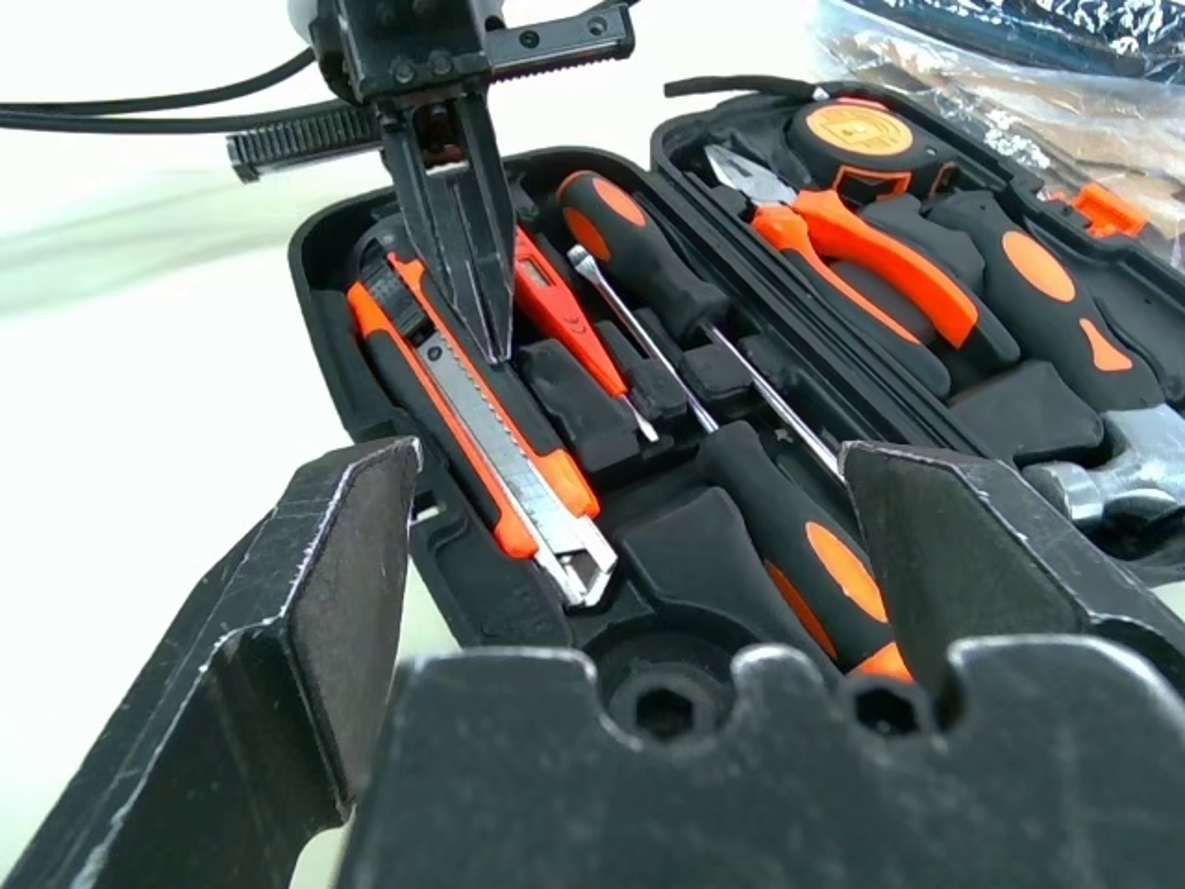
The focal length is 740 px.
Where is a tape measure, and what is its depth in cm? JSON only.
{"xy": [861, 134], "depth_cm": 31.7}
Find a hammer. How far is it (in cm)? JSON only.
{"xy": [1111, 482], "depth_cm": 22.0}
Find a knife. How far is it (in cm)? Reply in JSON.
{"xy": [500, 445], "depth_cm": 20.8}
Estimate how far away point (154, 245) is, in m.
0.29
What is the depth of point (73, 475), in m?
0.22
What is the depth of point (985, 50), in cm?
39.3
